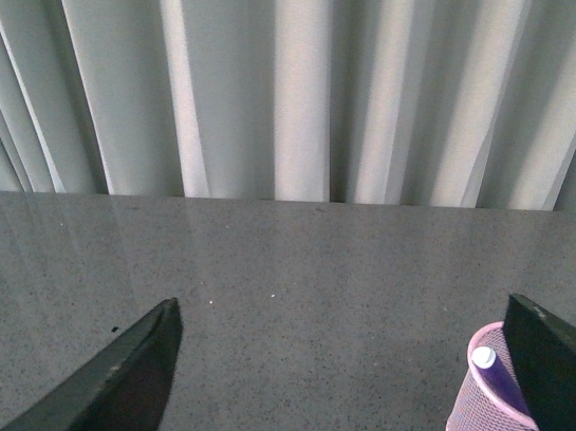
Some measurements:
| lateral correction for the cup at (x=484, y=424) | right |
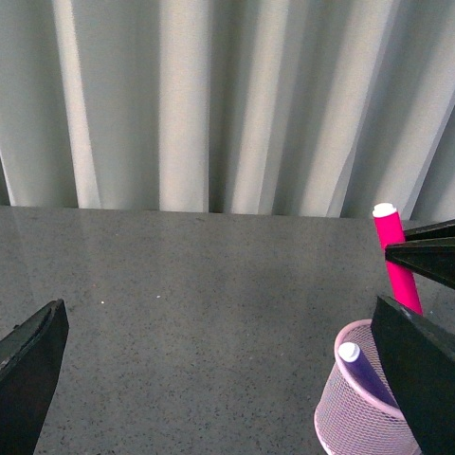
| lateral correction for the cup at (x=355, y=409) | right |
